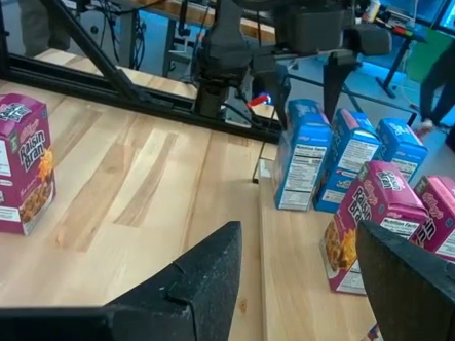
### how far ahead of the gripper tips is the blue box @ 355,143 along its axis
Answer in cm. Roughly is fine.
28 cm

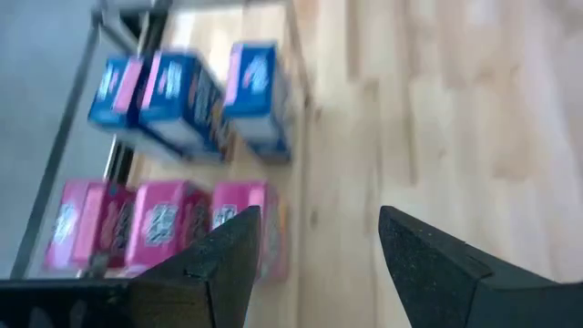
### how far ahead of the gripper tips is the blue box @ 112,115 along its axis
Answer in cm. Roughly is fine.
16 cm

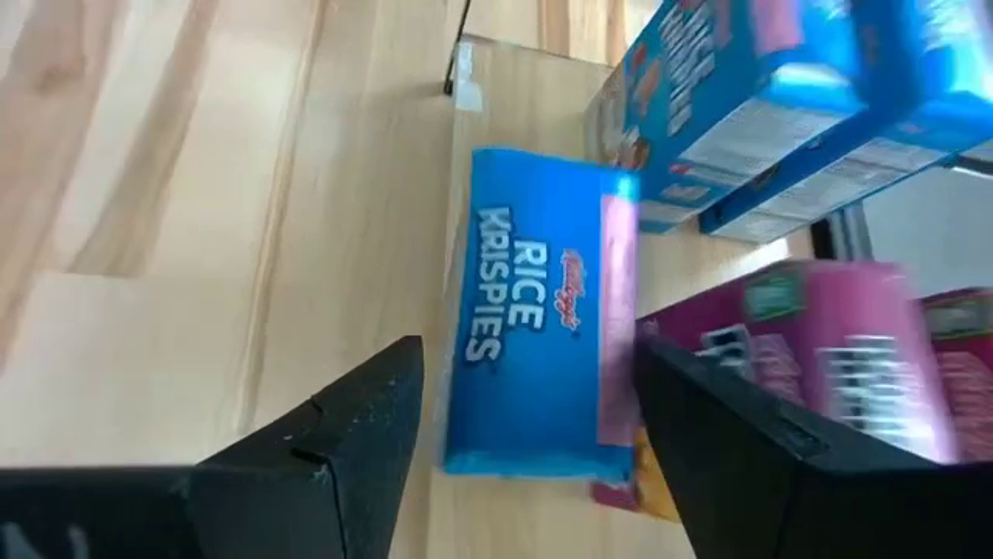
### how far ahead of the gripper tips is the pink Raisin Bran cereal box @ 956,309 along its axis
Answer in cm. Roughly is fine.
4 cm

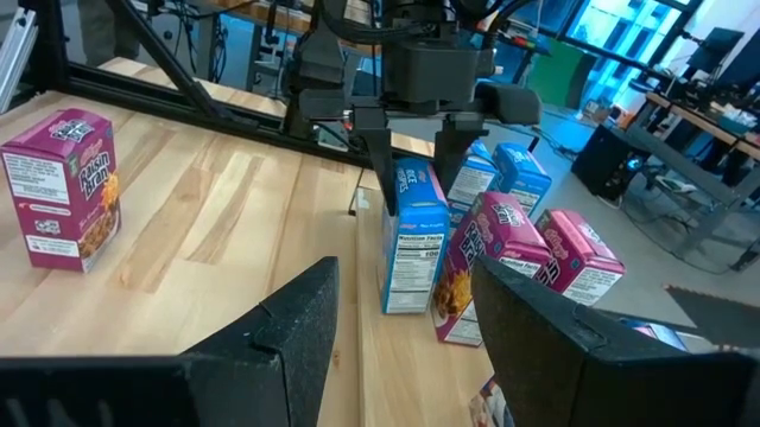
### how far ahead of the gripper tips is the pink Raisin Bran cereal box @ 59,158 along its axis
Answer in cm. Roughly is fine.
18 cm

